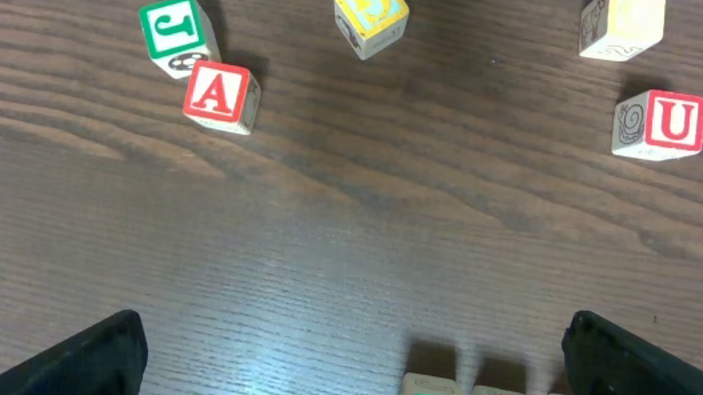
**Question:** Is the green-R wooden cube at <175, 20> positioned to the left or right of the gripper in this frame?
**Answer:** left

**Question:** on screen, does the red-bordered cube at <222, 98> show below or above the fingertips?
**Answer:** above

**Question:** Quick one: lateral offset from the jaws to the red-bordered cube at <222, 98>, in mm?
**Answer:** left by 66 millimeters

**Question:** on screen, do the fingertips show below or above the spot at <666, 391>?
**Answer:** above

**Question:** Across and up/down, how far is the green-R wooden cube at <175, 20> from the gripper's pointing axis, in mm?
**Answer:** left by 92 millimeters and up by 50 millimeters

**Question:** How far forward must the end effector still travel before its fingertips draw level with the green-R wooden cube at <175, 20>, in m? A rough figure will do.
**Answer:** around 0.17 meters

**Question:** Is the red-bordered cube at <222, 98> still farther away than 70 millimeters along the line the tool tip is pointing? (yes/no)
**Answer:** yes

